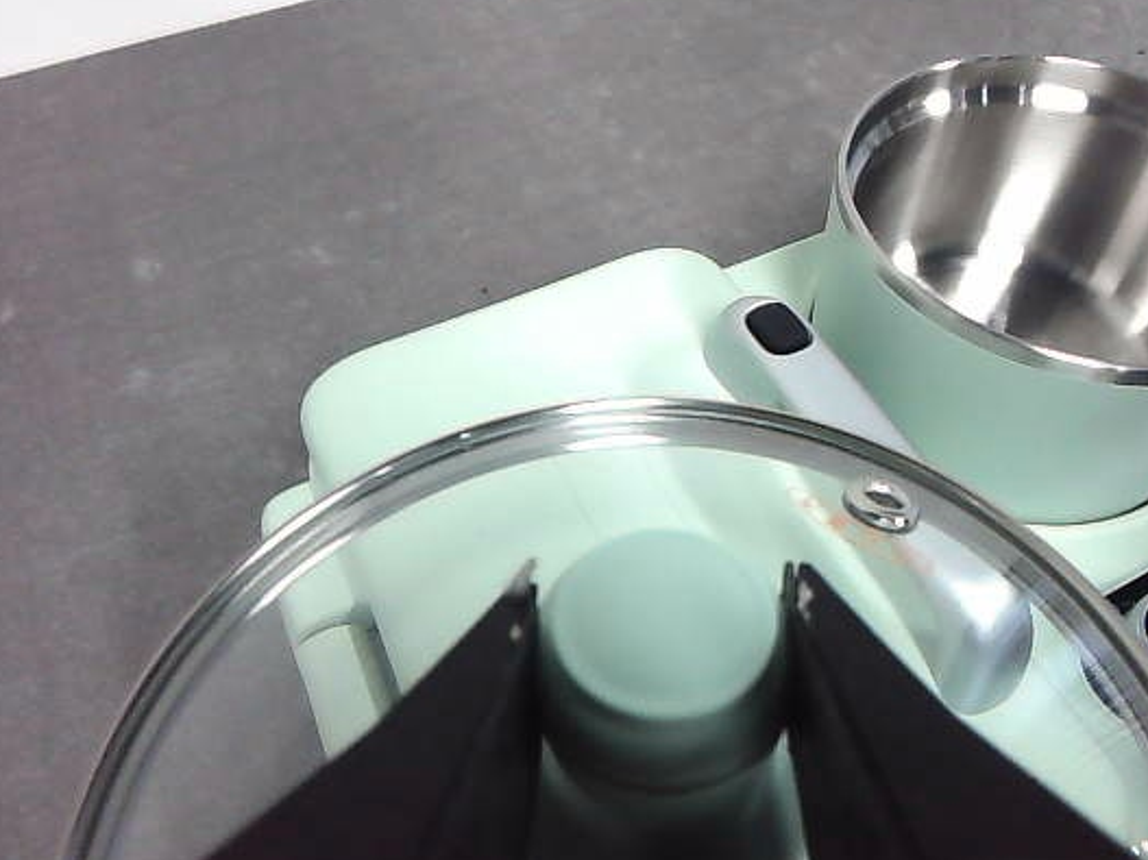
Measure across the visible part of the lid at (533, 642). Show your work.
Real span ≈ 14.2 cm
Edges: (171, 642), (1136, 642)
Span in pixels = 1136 − 171 = 965 px
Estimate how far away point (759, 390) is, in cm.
31.7
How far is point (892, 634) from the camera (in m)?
0.25
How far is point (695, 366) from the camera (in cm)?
34.8
